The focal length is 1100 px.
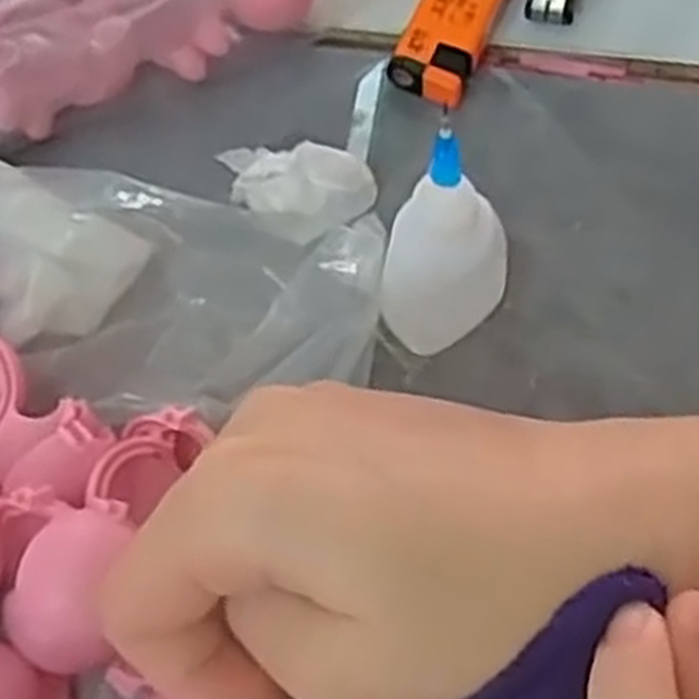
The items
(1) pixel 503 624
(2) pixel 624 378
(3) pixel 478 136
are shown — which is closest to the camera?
(1) pixel 503 624

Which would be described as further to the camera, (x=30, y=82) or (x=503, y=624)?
(x=30, y=82)

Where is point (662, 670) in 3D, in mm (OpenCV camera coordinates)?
(55, 56, 188)

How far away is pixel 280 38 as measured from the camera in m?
0.34

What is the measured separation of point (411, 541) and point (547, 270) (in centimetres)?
13.1

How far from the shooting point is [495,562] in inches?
8.03

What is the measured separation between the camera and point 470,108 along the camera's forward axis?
1.089 feet

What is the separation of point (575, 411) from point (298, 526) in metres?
0.12

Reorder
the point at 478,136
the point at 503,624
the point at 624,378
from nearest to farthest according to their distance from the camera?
the point at 503,624 → the point at 624,378 → the point at 478,136

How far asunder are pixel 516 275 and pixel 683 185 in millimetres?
62

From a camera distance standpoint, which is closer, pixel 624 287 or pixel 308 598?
pixel 308 598

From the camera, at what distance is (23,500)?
0.26m

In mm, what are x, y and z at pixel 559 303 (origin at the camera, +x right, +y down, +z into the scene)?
(59, -13, 307)

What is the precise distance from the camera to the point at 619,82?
0.34m

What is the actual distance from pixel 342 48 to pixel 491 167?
6.3 cm

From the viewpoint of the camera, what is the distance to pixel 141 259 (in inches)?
12.22

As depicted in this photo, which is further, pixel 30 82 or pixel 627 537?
pixel 30 82

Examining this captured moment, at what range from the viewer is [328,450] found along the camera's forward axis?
0.21 meters

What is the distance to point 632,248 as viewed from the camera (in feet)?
1.04

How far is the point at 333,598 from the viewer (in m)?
0.20

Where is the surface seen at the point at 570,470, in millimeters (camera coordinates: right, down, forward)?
(45, 25, 219)

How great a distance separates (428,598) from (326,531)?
0.02 metres

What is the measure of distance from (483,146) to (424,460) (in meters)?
0.14
